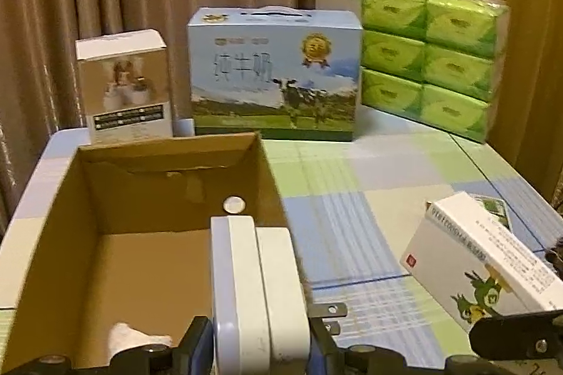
[request] Someone directly in front of the camera, looking back at it, wants to face the white product box near (465, 255). Should they turn left or right?
[reply] left
[request] Would shoving the cardboard box near (121, 69) rightward bring it closer to the middle of the picture?
[reply] yes
[request] Where would the cardboard box near (121, 69) land, bottom or top, once the image is given a quarter-turn counterclockwise?
[reply] bottom
